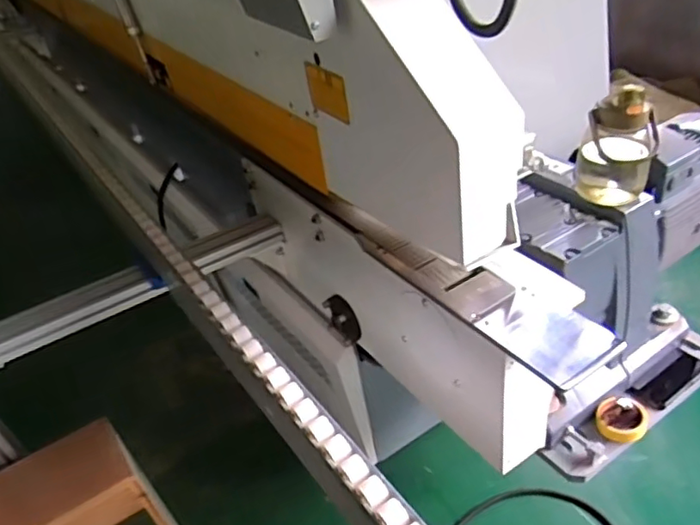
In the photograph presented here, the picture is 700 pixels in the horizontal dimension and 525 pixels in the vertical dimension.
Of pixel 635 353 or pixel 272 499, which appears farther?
pixel 272 499

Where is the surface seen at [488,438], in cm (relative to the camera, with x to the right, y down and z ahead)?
(23.4, 29.8, 98.3)

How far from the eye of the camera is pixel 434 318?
95.4 centimetres

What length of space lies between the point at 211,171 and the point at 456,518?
1.24 metres

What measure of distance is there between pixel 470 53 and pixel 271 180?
0.65 meters

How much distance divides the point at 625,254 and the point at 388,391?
63.0 cm

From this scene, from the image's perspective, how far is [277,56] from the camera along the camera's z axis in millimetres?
1071

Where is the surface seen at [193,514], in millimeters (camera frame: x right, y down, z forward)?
(-419, 686, 1642)

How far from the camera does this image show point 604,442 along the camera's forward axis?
1079mm

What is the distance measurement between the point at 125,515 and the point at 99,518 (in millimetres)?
48

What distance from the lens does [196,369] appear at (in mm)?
2421

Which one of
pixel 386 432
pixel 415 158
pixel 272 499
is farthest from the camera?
pixel 272 499

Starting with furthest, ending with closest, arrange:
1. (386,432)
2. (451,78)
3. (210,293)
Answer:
(386,432) > (210,293) > (451,78)

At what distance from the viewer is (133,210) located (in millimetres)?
1279

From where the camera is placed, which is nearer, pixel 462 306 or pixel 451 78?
pixel 451 78

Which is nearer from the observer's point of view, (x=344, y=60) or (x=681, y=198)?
(x=344, y=60)

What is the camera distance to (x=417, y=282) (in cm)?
94.9

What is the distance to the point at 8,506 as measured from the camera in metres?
1.18

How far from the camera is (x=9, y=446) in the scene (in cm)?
126.3

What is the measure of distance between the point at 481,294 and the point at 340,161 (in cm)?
32.9

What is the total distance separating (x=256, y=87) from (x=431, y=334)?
22.77 inches

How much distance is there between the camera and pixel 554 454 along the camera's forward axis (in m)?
1.07

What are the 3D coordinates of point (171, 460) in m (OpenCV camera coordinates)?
(-0.485, 0.549, 1.682)
